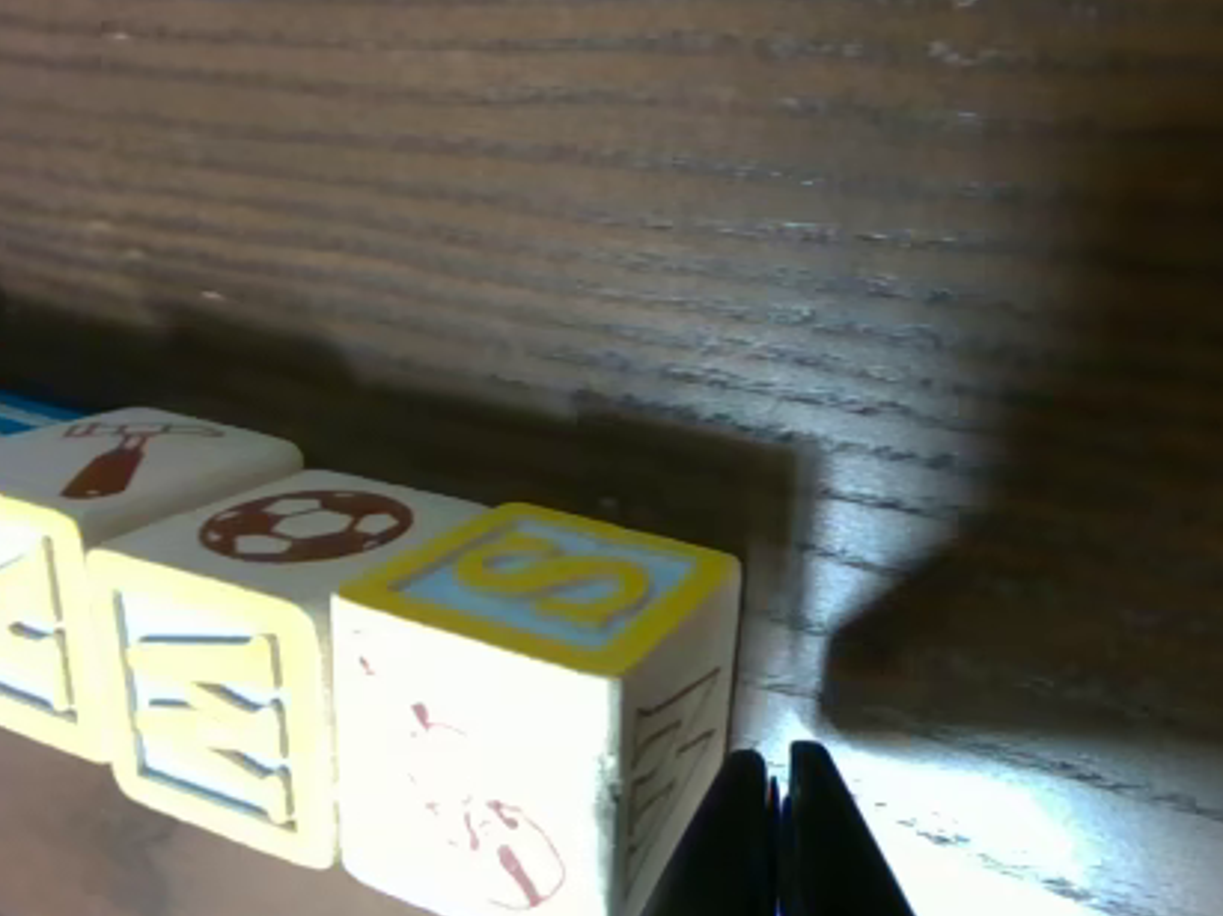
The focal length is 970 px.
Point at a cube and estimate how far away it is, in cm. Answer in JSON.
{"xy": [534, 667], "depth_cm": 7.8}
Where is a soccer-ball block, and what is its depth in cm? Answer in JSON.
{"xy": [215, 584], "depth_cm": 9.0}
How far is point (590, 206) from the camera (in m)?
0.10
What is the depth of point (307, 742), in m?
0.09
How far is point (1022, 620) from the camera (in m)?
0.10
